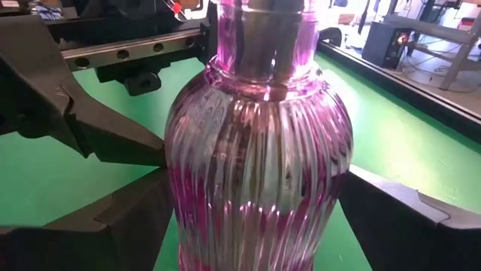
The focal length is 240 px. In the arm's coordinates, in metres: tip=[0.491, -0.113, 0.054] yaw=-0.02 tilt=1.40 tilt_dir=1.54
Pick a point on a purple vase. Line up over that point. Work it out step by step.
Purple vase: at (259, 130)
Spot straight below the gripper: (251, 249)
Error right in the image ≈ -0.007 m, after correcting for the viewing angle (in raw pixels, the point is right of the landing spot)
Error up in the image ≈ -0.024 m, after correcting for the viewing angle (in raw pixels, the point is above the landing spot)
Image right, in the arm's axes = (cos(yaw), sin(yaw)) = (cos(-0.02), sin(-0.02)) = (1.000, -0.020)
Image up, in the arm's axes = (-sin(yaw), cos(yaw)) = (0.020, 1.000)
Move = error right × image right + error up × image up = -0.007 × (1.000, -0.020) + (-0.024) × (0.020, 1.000) = (-0.007, -0.024) m
Target = tip + move = (0.491, -0.113) + (-0.007, -0.024) = (0.484, -0.137) m
Length of the move = √((-0.007)² + (-0.024)²) = 0.025 m
Already lined up (within 0.02 m)? 0.025 ≥ 0.02, so no
